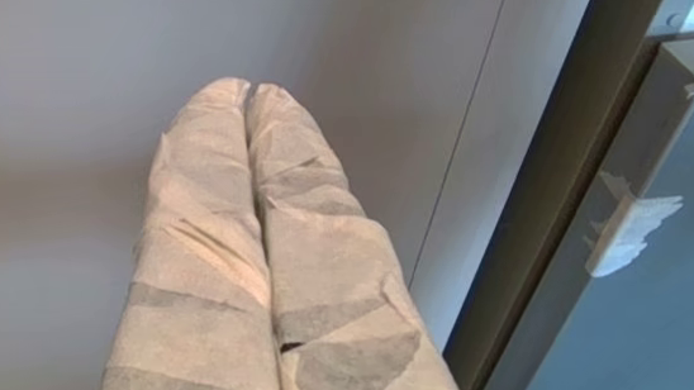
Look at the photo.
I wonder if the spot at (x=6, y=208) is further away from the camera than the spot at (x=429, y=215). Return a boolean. false
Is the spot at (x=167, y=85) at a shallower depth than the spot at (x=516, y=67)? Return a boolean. true
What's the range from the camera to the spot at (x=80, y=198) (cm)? 60.9 centimetres
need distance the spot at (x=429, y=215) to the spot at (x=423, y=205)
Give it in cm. 1.7 centimetres
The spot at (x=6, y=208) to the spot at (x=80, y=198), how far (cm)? 5.6 centimetres
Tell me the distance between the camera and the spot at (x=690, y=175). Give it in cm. 67.9 centimetres
